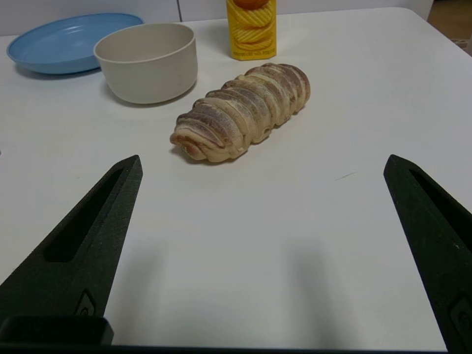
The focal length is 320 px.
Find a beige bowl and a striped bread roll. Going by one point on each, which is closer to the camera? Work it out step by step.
Beige bowl: pixel (147, 62), depth ≈ 31.5 cm
Striped bread roll: pixel (241, 112), depth ≈ 26.9 cm
Compare the depths: 26.9 < 31.5
Closer: striped bread roll
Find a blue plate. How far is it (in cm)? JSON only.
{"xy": [69, 41], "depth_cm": 52.8}
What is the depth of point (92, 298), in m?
0.08
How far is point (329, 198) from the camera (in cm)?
24.5
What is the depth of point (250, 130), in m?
0.27
